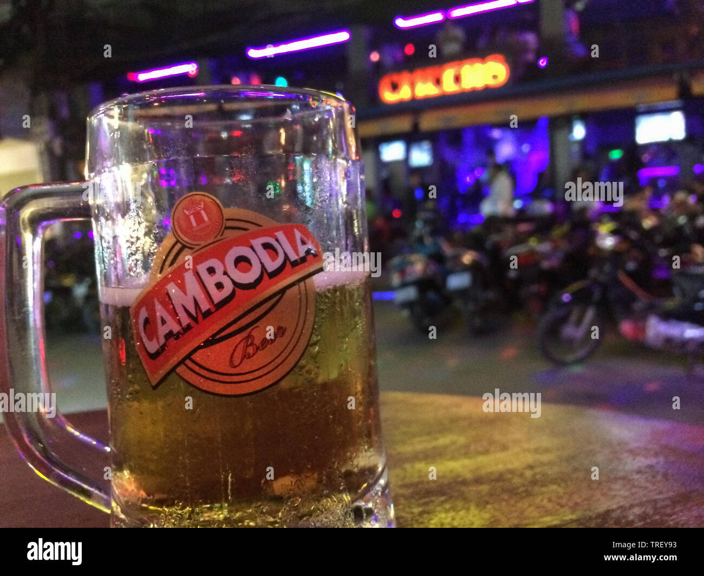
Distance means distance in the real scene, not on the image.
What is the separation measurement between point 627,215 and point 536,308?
971 mm

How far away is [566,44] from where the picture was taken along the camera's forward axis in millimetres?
5215

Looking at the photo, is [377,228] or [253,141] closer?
[253,141]

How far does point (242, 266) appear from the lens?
427mm

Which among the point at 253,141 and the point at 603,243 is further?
the point at 603,243

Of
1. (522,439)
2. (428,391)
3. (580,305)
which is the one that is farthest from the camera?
(580,305)

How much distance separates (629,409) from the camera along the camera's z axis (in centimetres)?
285

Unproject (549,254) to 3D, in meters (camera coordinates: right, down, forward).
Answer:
(1.45, -0.25, 4.64)

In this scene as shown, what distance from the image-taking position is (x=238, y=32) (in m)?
0.76

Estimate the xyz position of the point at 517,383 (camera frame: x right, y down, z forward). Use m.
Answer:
(0.88, 0.50, 3.37)

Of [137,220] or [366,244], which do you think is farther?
[366,244]

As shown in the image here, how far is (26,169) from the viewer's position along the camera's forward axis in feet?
2.51

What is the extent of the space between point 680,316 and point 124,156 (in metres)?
3.43

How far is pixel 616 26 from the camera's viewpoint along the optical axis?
4.87 metres

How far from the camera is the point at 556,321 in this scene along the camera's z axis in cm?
390

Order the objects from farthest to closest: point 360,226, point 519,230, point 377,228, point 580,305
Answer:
1. point 377,228
2. point 519,230
3. point 580,305
4. point 360,226

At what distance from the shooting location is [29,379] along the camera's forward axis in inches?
19.6

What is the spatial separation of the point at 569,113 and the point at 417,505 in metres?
7.22

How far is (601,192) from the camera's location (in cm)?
530

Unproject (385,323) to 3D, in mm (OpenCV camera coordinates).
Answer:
(258, 270, 4832)

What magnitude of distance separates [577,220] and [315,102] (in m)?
4.62

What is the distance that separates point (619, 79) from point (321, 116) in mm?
6431

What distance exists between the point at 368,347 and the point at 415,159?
27.6ft
